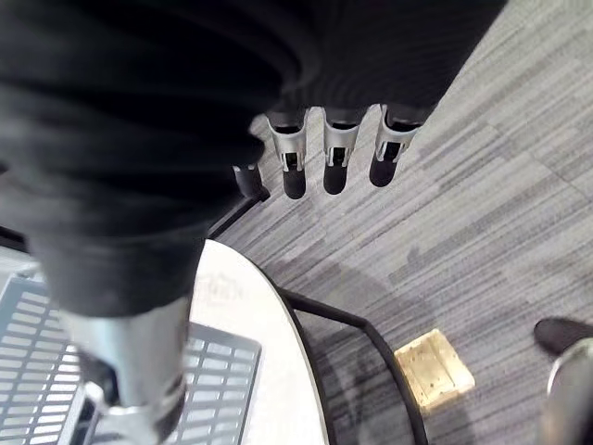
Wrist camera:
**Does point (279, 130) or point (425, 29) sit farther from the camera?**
point (279, 130)

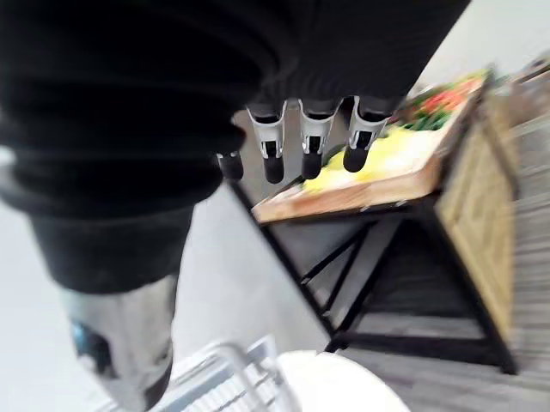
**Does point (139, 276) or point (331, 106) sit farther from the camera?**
point (331, 106)

